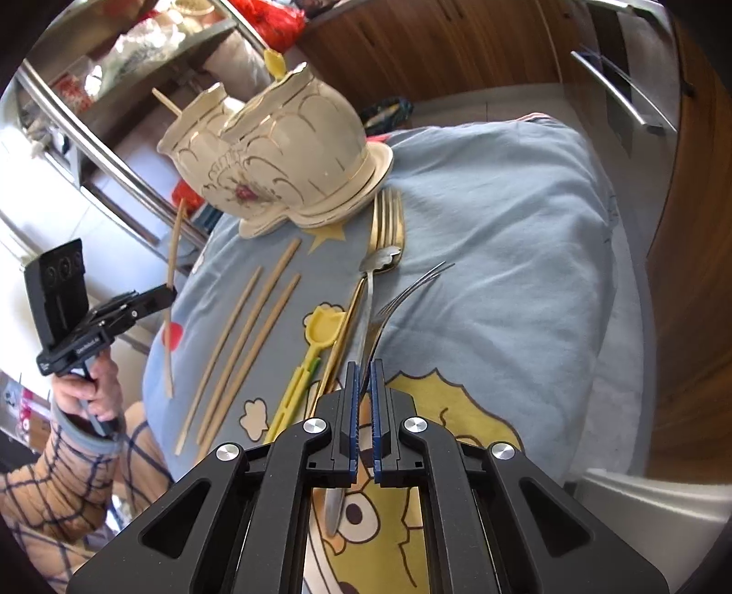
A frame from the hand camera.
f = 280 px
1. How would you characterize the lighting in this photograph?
Bright, with overexposure at left
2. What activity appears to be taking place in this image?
Sorting or picking up utensils
3. So how far is the gold fork located at (387, 219) from the silver fork located at (403, 292)? (Unit: cm) Tell me briefly.
I get 6 cm.
4. At what distance from the camera does the blue cloth located at (525, 228) appear? (Unit: cm) Tell me briefly.
It's about 13 cm away.
5. checking depth order, the holder located at (284, 151) or the gold fork located at (387, 219) nearer the camera? Tell me briefly.
The holder is nearer the lens.
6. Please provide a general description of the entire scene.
A wide-angle view shows a surface covered with a blue, cartoon-printed cloth in what appears to be a kitchen, with a black gripper in the foreground. Several utensils lie on the cloth near a cream-colored ceramic container with decorative trim. At the left, a person in a plaid garment holds another black gripper device, and metal shelving and wooden cabinets are visible in the background.
